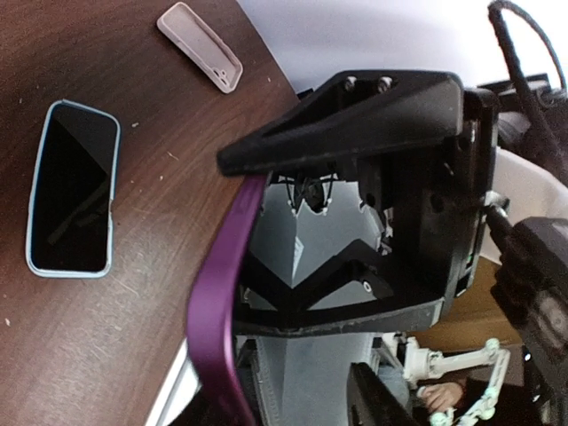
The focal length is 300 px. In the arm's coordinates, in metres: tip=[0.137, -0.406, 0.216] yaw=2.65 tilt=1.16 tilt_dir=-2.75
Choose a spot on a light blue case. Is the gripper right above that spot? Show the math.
Light blue case: at (44, 272)
Going straight down, the gripper lands at: (94, 333)
Gap right in the picture ≈ -0.054 m
Gap up in the picture ≈ 0.040 m
Picture right, in the arm's axes = (cos(yaw), sin(yaw)) = (cos(2.65), sin(2.65)) = (-0.882, 0.472)
Picture up, in the arm's axes = (-sin(yaw), cos(yaw)) = (-0.472, -0.882)
Move = gap right * picture right + gap up * picture up = -0.054 * (-0.882, 0.472) + 0.040 * (-0.472, -0.882) = (0.029, -0.061) m
New position = tip + move = (0.137, -0.406) + (0.029, -0.061) = (0.166, -0.467) m
Length of the move = sqrt(0.029^2 + (-0.061)^2) = 0.068 m
Lined up (within 0.02 m)? 0.068 >= 0.02, so no
